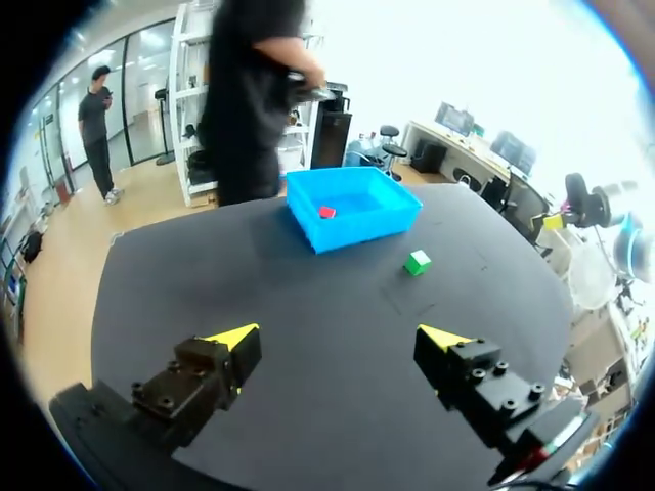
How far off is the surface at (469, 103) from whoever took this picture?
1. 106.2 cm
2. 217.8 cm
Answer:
2.
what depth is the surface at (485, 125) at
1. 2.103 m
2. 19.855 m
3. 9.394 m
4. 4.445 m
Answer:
1.
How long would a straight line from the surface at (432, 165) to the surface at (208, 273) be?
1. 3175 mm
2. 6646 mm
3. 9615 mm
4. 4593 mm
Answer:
1.
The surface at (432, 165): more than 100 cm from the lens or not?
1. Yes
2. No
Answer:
1.
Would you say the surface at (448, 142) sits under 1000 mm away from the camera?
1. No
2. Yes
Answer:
1.
